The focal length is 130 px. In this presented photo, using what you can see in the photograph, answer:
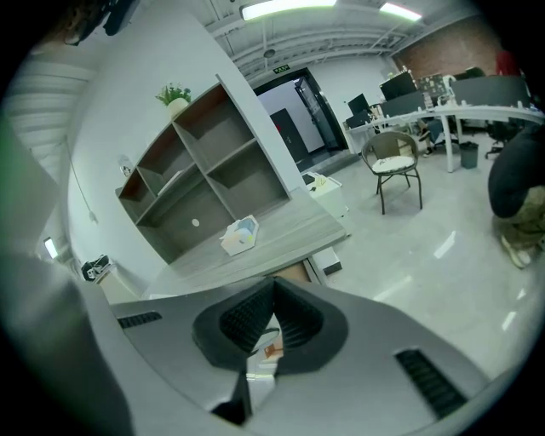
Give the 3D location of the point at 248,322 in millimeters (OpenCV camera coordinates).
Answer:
(-17, 72, 71)

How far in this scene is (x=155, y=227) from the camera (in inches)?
25.62

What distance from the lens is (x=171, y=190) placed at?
515 millimetres

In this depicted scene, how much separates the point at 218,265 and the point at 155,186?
1.745ft

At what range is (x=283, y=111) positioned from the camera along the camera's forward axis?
310.6cm

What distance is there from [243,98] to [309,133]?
3578mm

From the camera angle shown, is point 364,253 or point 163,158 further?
point 364,253

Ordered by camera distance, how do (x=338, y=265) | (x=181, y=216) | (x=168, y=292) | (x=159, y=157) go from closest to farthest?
1. (x=168, y=292)
2. (x=159, y=157)
3. (x=181, y=216)
4. (x=338, y=265)

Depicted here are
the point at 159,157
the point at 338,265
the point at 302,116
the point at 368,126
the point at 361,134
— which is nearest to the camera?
the point at 159,157

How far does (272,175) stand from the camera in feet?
1.89

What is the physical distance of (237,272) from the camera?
0.28 meters

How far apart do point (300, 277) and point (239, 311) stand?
293 mm

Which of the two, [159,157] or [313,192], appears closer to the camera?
[159,157]

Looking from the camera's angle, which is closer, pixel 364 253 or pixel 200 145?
pixel 200 145

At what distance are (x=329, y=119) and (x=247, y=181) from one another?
323.4 centimetres

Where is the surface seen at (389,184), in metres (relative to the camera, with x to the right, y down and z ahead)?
(1.458, -0.395, 1.274)

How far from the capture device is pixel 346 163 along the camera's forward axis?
8.577 feet

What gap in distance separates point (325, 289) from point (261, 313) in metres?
0.05

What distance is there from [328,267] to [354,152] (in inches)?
123.18

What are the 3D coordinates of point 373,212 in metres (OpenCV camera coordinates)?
(0.996, -0.031, 1.101)

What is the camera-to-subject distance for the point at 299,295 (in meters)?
0.07

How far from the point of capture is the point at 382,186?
1318mm

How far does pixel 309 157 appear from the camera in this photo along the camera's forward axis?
11.744 feet
